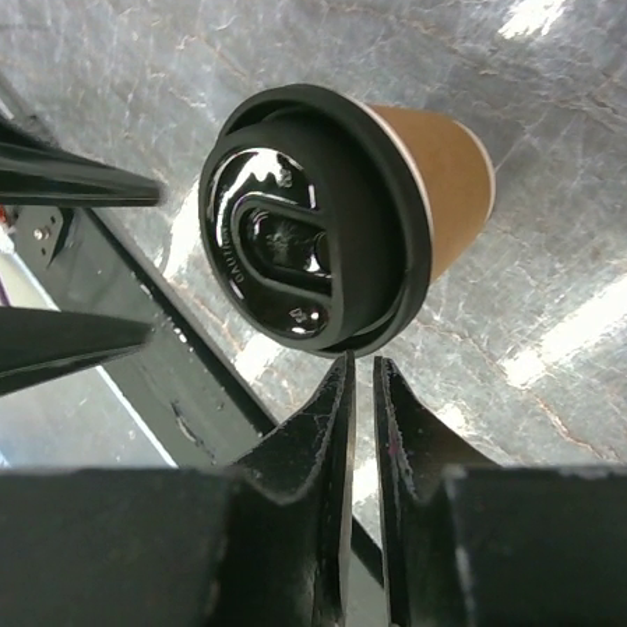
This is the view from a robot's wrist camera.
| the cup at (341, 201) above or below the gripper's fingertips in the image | Above. |
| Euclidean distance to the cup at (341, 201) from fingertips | 5 centimetres. |
